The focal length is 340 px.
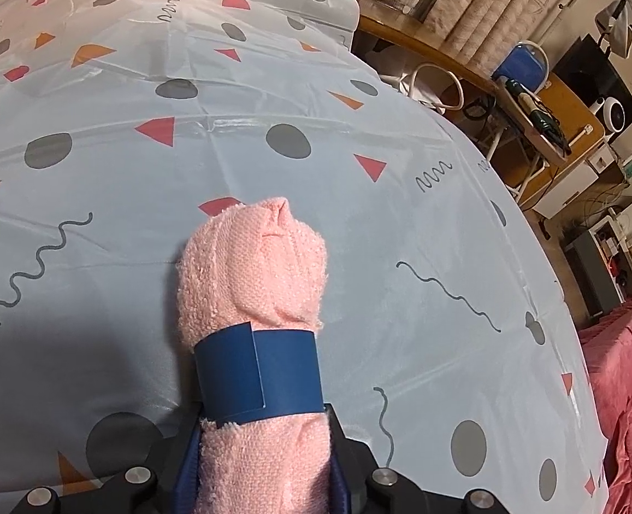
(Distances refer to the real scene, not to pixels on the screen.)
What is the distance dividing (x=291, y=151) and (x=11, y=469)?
22.5 cm

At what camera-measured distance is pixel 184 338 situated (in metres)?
0.107

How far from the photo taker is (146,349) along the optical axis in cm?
11.4

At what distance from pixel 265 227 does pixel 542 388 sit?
23.8 cm

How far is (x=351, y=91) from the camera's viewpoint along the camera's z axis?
1.012 feet

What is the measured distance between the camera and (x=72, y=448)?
0.080m

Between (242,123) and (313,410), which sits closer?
(313,410)

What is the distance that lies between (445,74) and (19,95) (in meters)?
0.869

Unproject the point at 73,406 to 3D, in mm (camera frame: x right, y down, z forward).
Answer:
(-87, 51, 89)

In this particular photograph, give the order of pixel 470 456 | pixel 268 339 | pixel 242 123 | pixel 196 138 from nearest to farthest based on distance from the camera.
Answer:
1. pixel 268 339
2. pixel 470 456
3. pixel 196 138
4. pixel 242 123

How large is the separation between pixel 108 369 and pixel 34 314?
1.67 inches

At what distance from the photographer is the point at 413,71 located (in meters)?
0.705

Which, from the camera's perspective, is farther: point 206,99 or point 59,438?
point 206,99

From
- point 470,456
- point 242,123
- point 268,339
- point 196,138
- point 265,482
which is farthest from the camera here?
point 242,123

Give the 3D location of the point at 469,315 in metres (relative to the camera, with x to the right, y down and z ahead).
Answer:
(0.100, 0.033, 0.199)

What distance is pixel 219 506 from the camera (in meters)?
0.070

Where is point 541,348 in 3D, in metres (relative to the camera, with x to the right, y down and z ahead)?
(0.189, 0.062, 0.224)

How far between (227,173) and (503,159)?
5.918ft

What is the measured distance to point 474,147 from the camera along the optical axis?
0.381m

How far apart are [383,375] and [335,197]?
10.8cm

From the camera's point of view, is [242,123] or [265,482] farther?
[242,123]

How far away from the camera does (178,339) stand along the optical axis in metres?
0.121

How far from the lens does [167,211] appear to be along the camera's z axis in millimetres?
152
